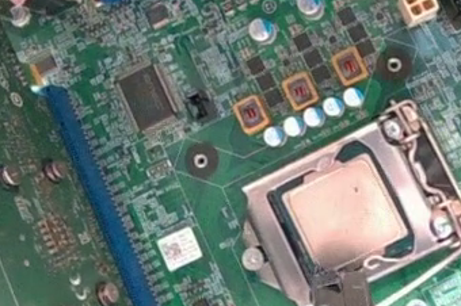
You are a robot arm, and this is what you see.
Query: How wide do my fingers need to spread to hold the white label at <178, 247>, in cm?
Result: roughly 1.3 cm
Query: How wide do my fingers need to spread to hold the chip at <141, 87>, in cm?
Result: roughly 1.6 cm
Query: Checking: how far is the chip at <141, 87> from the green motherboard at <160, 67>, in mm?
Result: Around 10 mm.
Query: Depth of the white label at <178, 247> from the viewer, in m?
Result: I'd say 0.186 m.
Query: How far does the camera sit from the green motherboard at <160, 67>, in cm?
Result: Approximately 19.4 cm.
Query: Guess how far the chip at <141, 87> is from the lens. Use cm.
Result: Maybe 19.2 cm.
